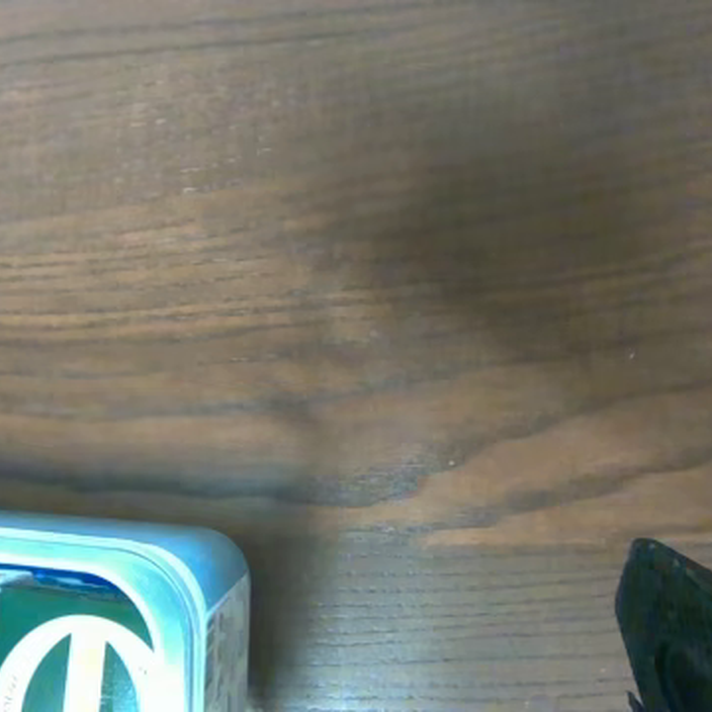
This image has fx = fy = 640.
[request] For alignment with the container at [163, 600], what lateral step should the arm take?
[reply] From here, 36 millimeters to the left.
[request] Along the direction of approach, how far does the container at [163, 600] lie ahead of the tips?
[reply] It's 51 millimeters.
